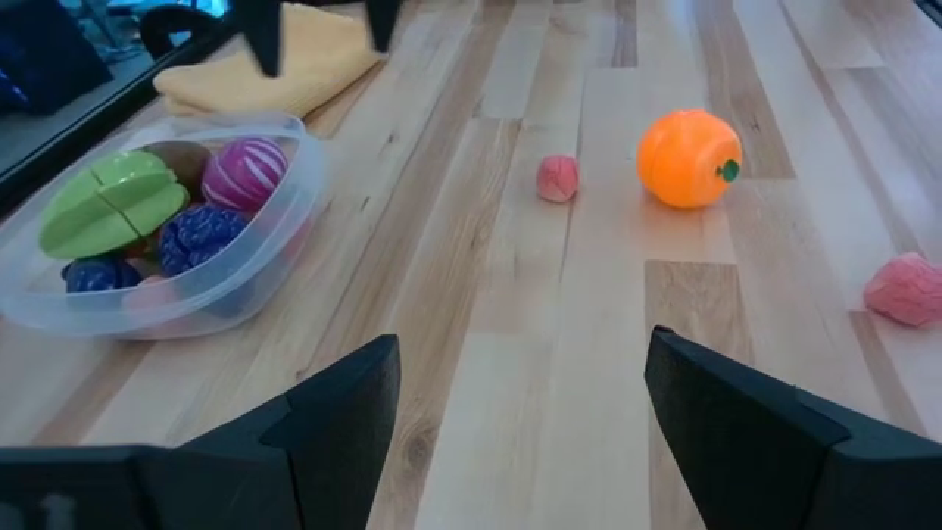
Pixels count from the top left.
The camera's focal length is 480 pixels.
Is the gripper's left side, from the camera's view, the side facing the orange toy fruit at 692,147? no
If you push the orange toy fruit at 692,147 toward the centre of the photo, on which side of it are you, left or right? right
